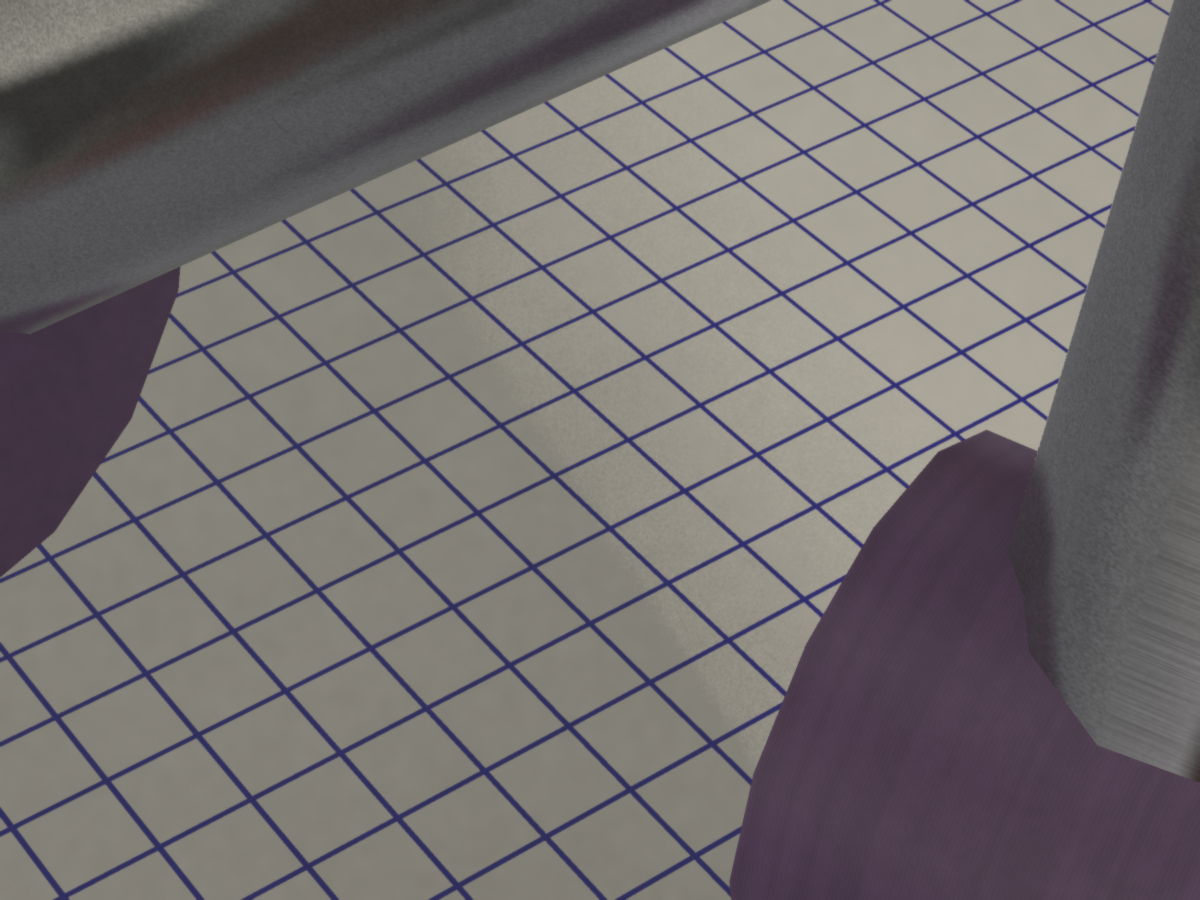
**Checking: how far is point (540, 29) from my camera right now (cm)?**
Approximately 32.4 cm.

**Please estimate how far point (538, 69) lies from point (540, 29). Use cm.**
Approximately 0.8 cm.

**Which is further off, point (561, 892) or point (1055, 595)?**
Point (561, 892).

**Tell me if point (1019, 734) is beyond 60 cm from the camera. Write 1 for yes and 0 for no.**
0

